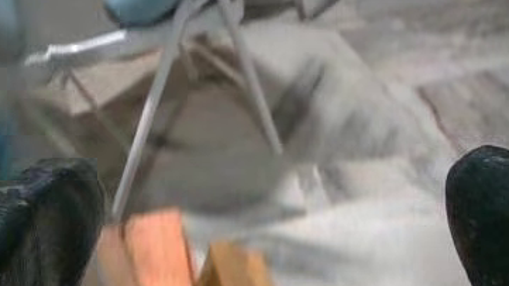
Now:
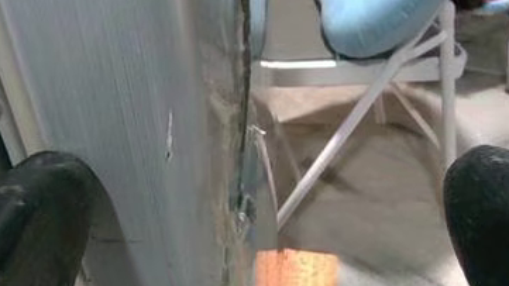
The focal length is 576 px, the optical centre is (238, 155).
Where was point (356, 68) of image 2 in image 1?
[146, 34]
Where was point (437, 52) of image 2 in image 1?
[215, 1]
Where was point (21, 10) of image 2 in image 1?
out of view
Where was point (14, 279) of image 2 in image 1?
on the gripper
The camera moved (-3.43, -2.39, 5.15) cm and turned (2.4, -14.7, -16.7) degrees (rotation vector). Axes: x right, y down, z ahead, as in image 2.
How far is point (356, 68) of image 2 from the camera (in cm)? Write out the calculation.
In image 1: (146, 34)
Lens distortion: small
Corrected for the turn = (146, 34) rotated by (-2.4, 14.7, 16.7) degrees = (328, 59)
Shift in x = 328 - 356 = -28 px
Pixels from centre = 328 - 238 = 90 px
Depth = (focal length * move right - pixels from centre * move ahead) / shift = (576 * (-3.43) - 90 * 5.15) / (-28) = (-1975.68 - 463.5) / (-28) = -2439.18 / (-28) = 87.1 cm
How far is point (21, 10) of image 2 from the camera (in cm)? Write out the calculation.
In image 1: out of view, so can't triangulate
Depth: about 8.7 cm
